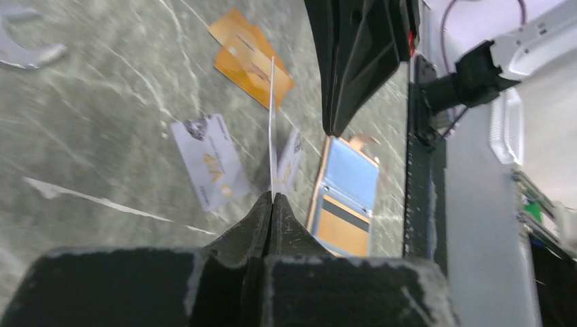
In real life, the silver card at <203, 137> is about 8.4 cm long.
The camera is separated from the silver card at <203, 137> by 28.0 cm.
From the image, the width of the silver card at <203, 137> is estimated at 5.3 cm.
